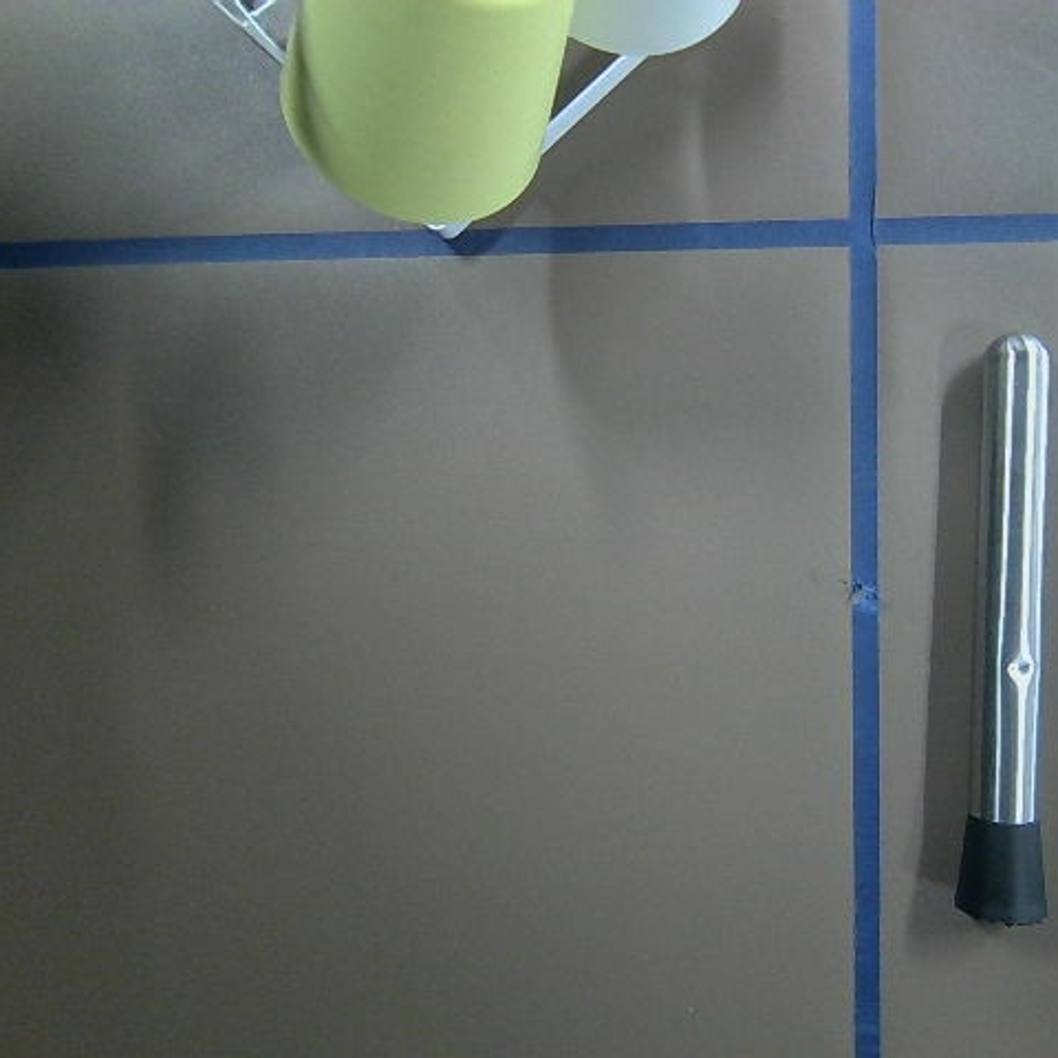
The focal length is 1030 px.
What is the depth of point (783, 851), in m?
0.39
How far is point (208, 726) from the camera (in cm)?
39.4
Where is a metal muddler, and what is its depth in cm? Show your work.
Position in the image: (1012, 620)
Opposite edges: (1000, 924), (1005, 338)
Span in pixels = √((1005 - 1000)² + (924 - 338)²) = 586 px
Physical span ≈ 20.6 cm
Distance from the camera = focal length · physical span / span in pixels = 1030 · 20.6 / 586 = 36.2 cm
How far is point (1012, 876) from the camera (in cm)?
36.1
